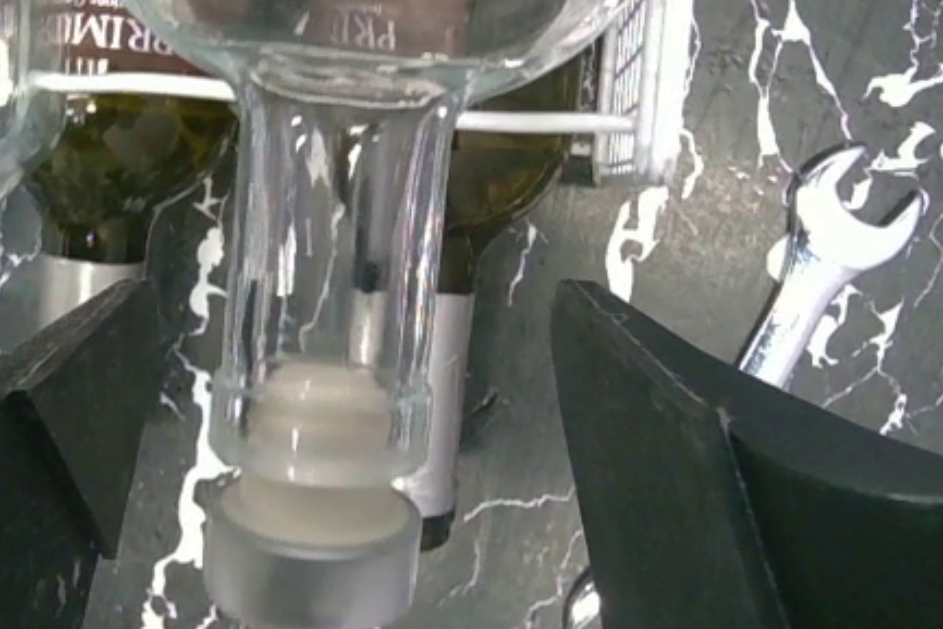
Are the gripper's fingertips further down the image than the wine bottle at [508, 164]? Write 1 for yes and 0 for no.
1
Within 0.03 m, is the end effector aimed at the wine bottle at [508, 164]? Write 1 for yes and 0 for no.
0
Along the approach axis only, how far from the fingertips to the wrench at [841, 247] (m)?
0.078 m
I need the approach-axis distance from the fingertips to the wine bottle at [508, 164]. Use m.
0.073 m
